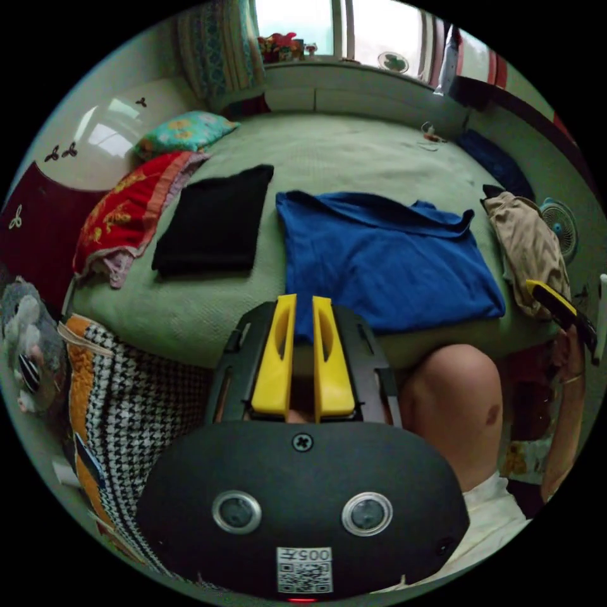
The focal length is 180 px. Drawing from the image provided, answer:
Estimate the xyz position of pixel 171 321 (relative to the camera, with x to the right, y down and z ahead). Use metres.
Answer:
(-0.328, 0.033, 0.352)

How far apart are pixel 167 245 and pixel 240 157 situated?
0.587m

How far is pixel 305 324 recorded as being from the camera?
34.5 cm

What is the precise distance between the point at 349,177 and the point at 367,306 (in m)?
0.461

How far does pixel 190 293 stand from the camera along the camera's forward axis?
371 mm

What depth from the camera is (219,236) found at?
0.397 m

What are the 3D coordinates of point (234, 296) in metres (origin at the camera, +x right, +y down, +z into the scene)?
(-0.156, -0.026, 0.366)

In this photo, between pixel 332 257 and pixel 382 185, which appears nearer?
pixel 332 257

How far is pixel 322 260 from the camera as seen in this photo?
0.383 m

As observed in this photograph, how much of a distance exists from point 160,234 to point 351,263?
611 mm

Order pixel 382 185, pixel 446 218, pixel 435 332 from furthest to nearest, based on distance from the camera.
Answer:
pixel 382 185 → pixel 446 218 → pixel 435 332

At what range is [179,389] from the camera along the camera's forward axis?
55.8cm

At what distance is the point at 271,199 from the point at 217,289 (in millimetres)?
300

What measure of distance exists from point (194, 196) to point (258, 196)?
0.807 feet

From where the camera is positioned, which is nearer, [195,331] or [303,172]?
[195,331]

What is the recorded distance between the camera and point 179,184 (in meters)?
0.551

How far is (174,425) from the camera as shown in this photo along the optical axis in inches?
18.88

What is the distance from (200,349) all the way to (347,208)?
50.3 cm

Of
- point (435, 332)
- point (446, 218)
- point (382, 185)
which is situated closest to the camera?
point (435, 332)

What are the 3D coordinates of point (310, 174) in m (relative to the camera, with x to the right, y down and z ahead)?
(0.014, -0.454, 0.500)

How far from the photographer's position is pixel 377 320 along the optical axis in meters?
0.342

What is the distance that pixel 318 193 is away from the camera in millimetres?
459

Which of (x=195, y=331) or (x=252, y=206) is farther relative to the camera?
(x=252, y=206)
